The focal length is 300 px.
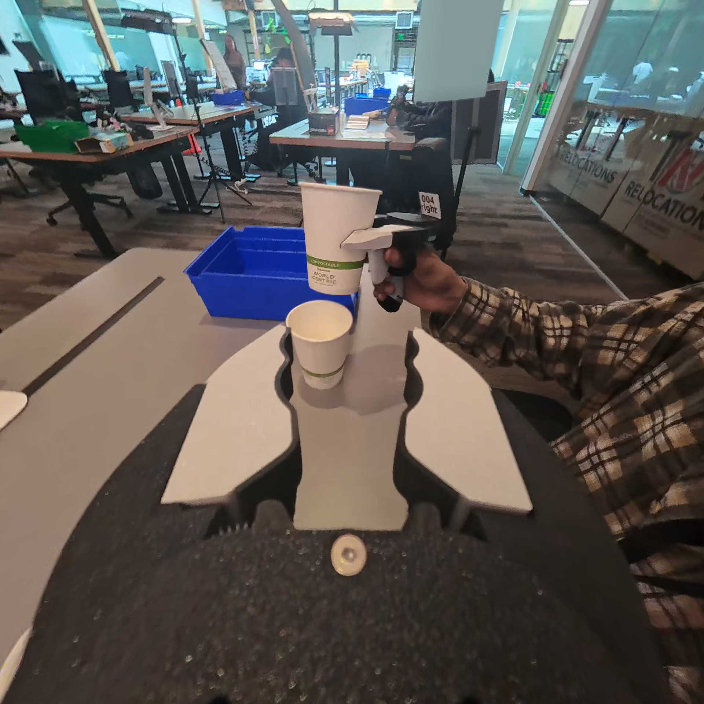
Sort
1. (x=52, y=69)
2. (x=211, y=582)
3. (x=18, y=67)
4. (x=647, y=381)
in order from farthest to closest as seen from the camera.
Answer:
(x=18, y=67) → (x=52, y=69) → (x=647, y=381) → (x=211, y=582)

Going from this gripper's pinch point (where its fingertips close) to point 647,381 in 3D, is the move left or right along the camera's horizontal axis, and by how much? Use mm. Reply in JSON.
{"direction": "right", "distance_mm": 301}

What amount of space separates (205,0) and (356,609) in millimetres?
7778

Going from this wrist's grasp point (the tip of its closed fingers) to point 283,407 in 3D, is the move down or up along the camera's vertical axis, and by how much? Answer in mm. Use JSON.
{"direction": "down", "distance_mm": 25}

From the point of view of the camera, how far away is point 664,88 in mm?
2091

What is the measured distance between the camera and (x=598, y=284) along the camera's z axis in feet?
6.975

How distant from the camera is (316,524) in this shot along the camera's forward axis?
0.317 metres

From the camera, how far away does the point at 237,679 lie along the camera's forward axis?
0.037m

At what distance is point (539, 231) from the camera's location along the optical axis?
2.841 meters

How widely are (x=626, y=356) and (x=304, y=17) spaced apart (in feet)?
19.694

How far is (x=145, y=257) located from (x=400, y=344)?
2.265ft

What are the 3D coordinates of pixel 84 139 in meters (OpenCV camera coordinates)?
(-1.555, -1.239, 1.720)

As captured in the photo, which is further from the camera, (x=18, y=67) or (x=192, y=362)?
(x=18, y=67)

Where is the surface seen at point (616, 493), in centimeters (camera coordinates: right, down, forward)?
(24.8, 13.3, 27.7)

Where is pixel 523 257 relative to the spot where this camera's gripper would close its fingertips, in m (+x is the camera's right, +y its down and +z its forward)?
(1.411, -0.772, 2.292)

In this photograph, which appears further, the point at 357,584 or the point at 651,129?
the point at 651,129

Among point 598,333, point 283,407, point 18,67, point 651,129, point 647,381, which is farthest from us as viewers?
point 18,67

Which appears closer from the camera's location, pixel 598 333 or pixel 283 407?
pixel 283 407

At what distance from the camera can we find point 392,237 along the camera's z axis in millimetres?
312

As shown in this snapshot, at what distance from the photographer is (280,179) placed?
13.093ft

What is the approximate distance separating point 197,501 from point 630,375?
436 mm

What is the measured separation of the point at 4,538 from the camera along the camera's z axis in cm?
30.1

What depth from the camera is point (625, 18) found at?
2404 millimetres

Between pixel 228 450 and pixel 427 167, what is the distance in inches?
14.75

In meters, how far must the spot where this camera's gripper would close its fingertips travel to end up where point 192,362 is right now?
0.434

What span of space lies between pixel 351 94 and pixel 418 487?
6141 millimetres

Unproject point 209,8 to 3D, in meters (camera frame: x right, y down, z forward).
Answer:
(-2.324, -5.618, 4.832)
